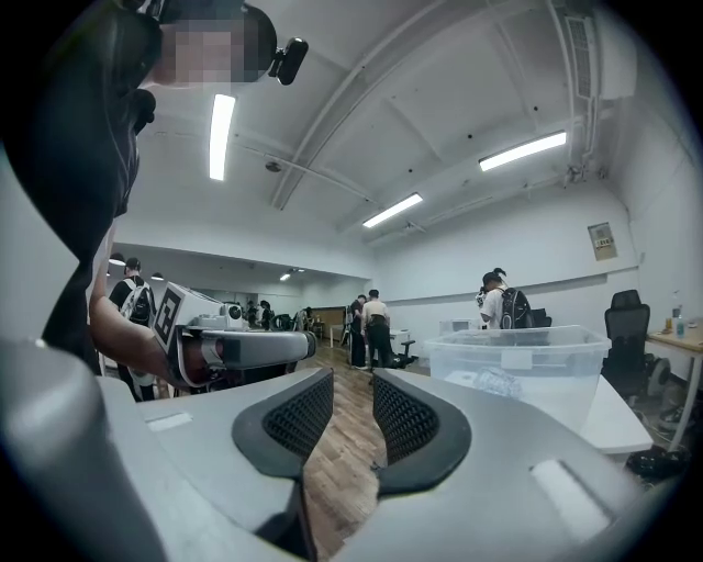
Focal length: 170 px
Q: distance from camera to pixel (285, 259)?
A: Looks like 3.242 meters.
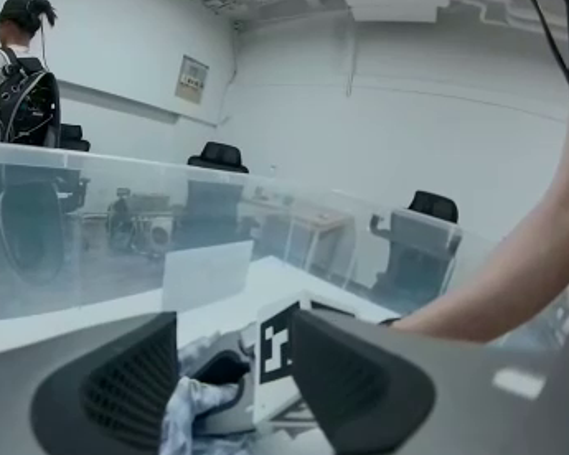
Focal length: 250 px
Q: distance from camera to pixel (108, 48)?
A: Looks like 1.651 meters.
